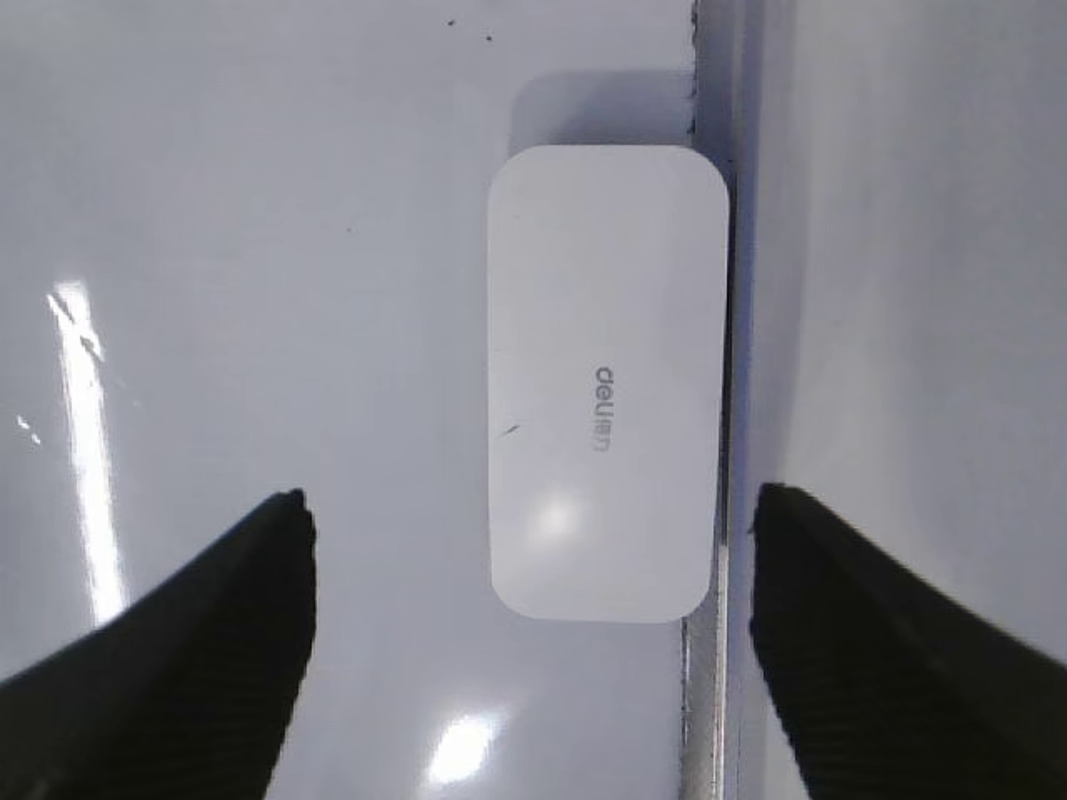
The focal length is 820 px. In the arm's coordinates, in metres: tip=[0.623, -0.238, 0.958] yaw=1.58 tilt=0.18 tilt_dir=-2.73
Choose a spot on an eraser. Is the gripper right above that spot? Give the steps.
Eraser: at (609, 380)
Where the gripper would land: (548, 376)
Offset right in the image: about 0.016 m
Offset up in the image: about -0.001 m
Image right, in the arm's axes = (cos(yaw), sin(yaw)) = (cos(1.58), sin(1.58)) = (-0.009, 1.000)
Image up, in the arm's axes = (-sin(yaw), cos(yaw)) = (-1.000, -0.009)
Move = offset right * image right + offset up * image up = 0.016 * (-0.009, 1.000) + (-0.001) * (-1.000, -0.009) = (0.001, 0.016) m
Goal = tip + move = (0.623, -0.238) + (0.001, 0.016) = (0.624, -0.222) m
Distance to move = sqrt(0.001^2 + 0.016^2) = 0.016 m
Lined up (within 0.02 m)? 0.016 < 0.02, so yes
